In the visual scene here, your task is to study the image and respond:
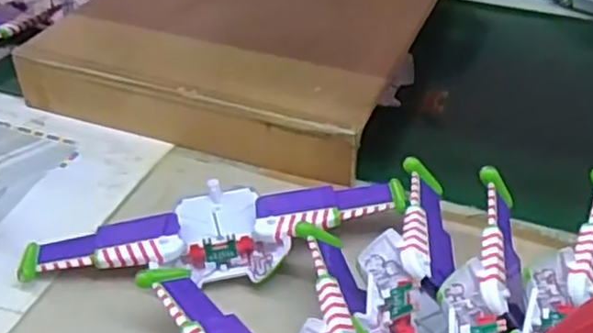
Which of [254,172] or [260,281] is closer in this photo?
[260,281]

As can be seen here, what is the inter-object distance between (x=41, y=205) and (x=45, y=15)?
33.3cm

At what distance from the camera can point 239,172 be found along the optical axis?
63.9 centimetres

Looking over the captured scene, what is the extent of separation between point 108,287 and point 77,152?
18.1 cm

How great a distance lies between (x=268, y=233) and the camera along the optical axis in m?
0.535

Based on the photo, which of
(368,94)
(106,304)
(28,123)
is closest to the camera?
(106,304)

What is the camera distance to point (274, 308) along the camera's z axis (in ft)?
1.703

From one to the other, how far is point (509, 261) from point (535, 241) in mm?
98

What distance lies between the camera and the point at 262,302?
20.53 inches

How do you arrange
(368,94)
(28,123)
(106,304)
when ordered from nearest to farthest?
(106,304) < (368,94) < (28,123)

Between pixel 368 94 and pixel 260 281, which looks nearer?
pixel 260 281

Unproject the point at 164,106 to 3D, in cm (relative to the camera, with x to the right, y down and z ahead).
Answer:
(-12.3, -5.6, 65.9)

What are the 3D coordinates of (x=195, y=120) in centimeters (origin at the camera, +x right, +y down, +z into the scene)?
(-9.3, -4.2, 65.1)

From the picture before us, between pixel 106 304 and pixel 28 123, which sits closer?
pixel 106 304

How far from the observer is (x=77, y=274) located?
543mm

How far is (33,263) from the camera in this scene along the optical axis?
0.537 m

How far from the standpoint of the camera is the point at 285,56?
67.0 centimetres

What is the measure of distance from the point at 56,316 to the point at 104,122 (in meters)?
0.247

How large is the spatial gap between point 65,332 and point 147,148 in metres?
0.216

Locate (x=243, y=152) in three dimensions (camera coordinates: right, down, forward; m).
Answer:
(-0.048, -0.013, 0.644)

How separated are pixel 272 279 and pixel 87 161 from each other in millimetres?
233

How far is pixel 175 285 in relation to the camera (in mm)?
478

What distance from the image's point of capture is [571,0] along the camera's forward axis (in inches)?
34.83
